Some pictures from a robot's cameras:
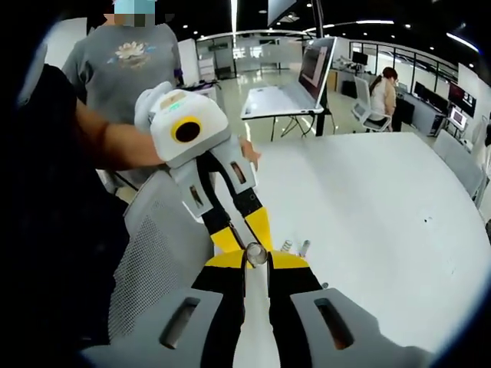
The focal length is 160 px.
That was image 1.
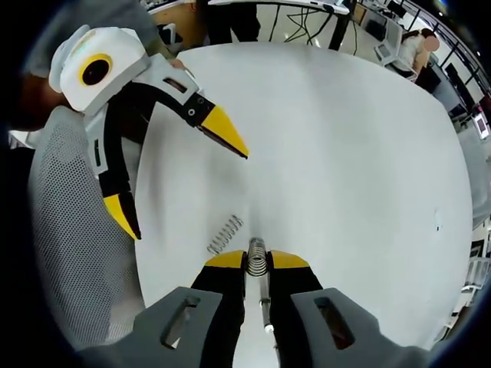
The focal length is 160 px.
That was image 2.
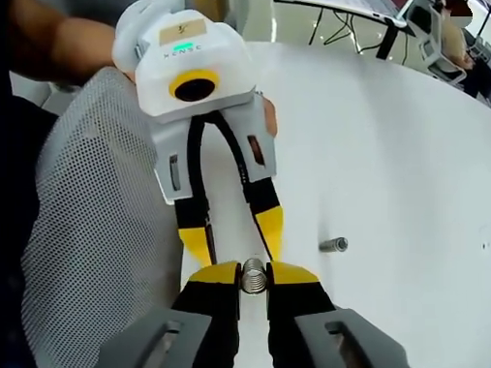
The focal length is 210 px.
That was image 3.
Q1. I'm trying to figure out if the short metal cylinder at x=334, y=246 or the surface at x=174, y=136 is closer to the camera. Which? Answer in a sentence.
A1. Between the short metal cylinder at x=334, y=246 and the surface at x=174, y=136, the one that comes first in depth is the surface at x=174, y=136.

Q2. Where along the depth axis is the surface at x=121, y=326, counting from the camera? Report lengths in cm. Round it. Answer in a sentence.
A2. The photo places the surface at x=121, y=326 at a depth of 16 centimetres.

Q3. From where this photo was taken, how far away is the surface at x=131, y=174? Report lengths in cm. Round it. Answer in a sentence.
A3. In this image, the depth of the surface at x=131, y=174 is roughly 20 centimetres.

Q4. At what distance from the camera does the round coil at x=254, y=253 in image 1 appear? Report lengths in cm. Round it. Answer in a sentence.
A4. Relative to the camera, the round coil at x=254, y=253 in image 1 sits at a depth of 12 centimetres.

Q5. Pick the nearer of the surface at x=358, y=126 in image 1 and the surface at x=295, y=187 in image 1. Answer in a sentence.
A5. Between the surface at x=295, y=187 in image 1 and the surface at x=358, y=126 in image 1, the nearer to the camera turns out to be the surface at x=295, y=187 in image 1.

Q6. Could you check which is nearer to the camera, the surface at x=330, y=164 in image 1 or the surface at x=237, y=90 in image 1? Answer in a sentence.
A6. Measured from the camera, the closer of the surface at x=330, y=164 in image 1 and the surface at x=237, y=90 in image 1 is the surface at x=330, y=164 in image 1.

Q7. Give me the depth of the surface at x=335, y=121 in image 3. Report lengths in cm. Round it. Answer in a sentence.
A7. The distance from the camera to the surface at x=335, y=121 in image 3 comes out to 30 centimetres.

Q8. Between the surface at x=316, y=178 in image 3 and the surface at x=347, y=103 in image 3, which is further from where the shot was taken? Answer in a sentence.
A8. Between the surface at x=316, y=178 in image 3 and the surface at x=347, y=103 in image 3, the one that lies farther from the camera is the surface at x=347, y=103 in image 3.

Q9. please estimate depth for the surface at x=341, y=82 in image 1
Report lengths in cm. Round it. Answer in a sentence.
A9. The range from the camera to the surface at x=341, y=82 in image 1 is 361 centimetres.

